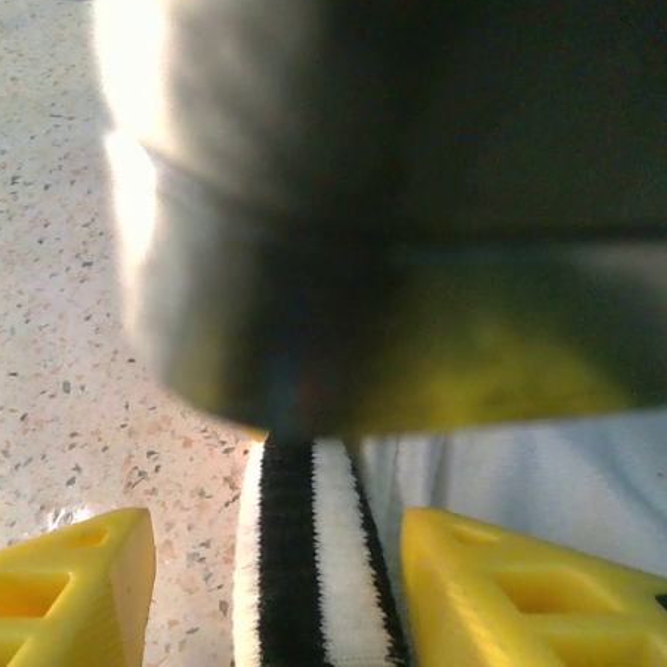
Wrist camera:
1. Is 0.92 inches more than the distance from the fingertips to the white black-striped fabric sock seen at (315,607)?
Yes.
